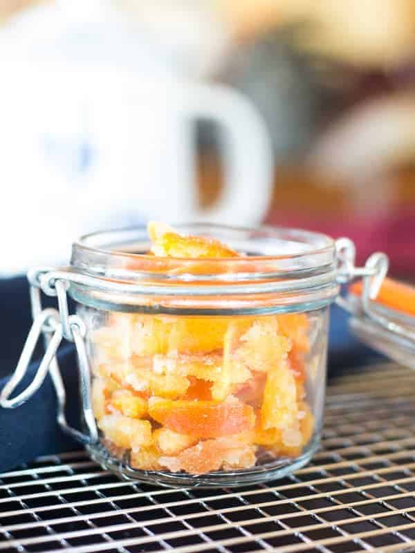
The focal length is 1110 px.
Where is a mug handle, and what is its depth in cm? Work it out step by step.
Location: (236, 155)
Opposite edges: (222, 86), (250, 224)
Size in the image = √((250 − 222)² + (224 − 86)²) = 141 px
Physical size ≈ 7.6 cm
Depth = focal length × physical size ÷ size in the image = 1110 × 7.6 ÷ 141 = 59.8 cm
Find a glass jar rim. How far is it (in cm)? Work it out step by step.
Location: (206, 279)
Opposite edges: (71, 271), (335, 271)
Size in the image = 335 − 71 = 264 px
Physical size ≈ 8.3 cm
Depth = focal length × physical size ÷ size in the image = 1110 × 8.3 ÷ 264 = 34.9 cm
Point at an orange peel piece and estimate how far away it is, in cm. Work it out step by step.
Location: (203, 417)
Opposite edges: (149, 411), (254, 421)
Size in the image = √((254 − 149)² + (421 − 411)²) = 105 px
Physical size ≈ 3.2 cm
Depth = focal length × physical size ÷ size in the image = 1110 × 3.2 ÷ 105 = 33.8 cm
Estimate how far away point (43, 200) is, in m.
0.538
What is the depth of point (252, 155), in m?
0.597
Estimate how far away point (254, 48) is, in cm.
80.7
